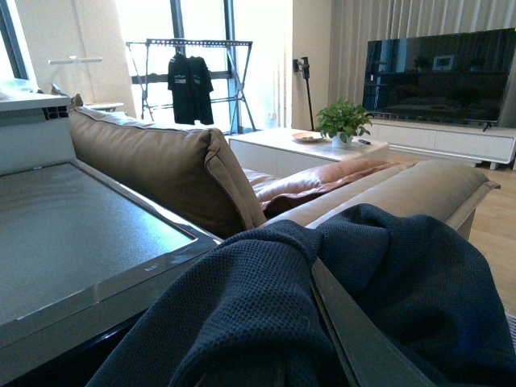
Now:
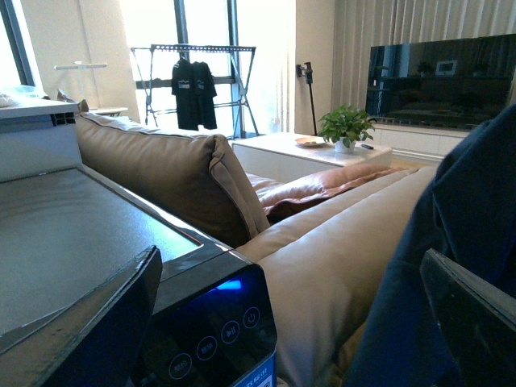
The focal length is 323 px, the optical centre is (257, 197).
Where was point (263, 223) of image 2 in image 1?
[259, 218]
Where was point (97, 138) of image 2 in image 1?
[91, 132]
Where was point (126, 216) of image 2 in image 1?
[119, 210]
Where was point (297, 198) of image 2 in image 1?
[293, 193]
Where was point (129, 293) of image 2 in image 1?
on the gripper
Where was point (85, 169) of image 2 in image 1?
[79, 164]
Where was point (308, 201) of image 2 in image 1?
[305, 196]
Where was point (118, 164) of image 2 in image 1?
[113, 158]
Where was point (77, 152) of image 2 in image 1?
[71, 147]
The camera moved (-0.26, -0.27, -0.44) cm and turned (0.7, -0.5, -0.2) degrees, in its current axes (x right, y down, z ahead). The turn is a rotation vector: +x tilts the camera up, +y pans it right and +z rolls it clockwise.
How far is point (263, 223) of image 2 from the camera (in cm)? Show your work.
Match in image 1: (259, 218)
Lens distortion: small
Corrected for the turn = (259, 218) rotated by (-0.7, 0.5, 0.2) degrees = (262, 222)
Parallax in x = 262 - 263 = -1 px, too small to triangulate
Estimated depth ~ 77.0 cm
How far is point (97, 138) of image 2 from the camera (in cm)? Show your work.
Match in image 1: (91, 132)
Lens distortion: small
Corrected for the turn = (91, 132) rotated by (-0.7, 0.5, 0.2) degrees = (95, 136)
Parallax in x = 95 - 97 = -2 px, too small to triangulate
Estimated depth ~ 93.9 cm
